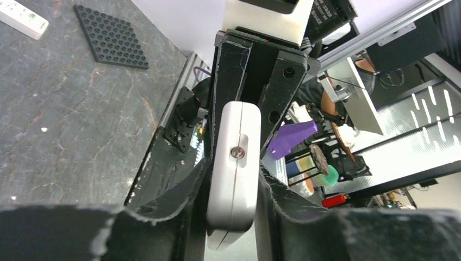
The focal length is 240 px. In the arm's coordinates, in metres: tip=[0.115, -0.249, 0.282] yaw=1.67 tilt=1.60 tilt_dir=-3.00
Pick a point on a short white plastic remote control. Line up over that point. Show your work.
Short white plastic remote control: at (18, 16)
Spot straight below the gripper: (59, 249)
Offset right in the picture: about -0.198 m
Offset up in the picture: about 0.273 m
Picture right, in the arm's axes = (cos(yaw), sin(yaw)) = (cos(1.67), sin(1.67)) = (-0.099, 0.995)
Picture up, in the arm's axes = (-sin(yaw), cos(yaw)) = (-0.995, -0.099)
Move = offset right * picture right + offset up * picture up = -0.198 * (-0.099, 0.995) + 0.273 * (-0.995, -0.099) = (-0.252, -0.224) m
New position = tip + move = (0.115, -0.249) + (-0.252, -0.224) = (-0.137, -0.473) m
Distance to move = sqrt((-0.252)^2 + (-0.224)^2) = 0.337 m
Lined up to begin with (within 0.02 m)? 0.337 >= 0.02, so no
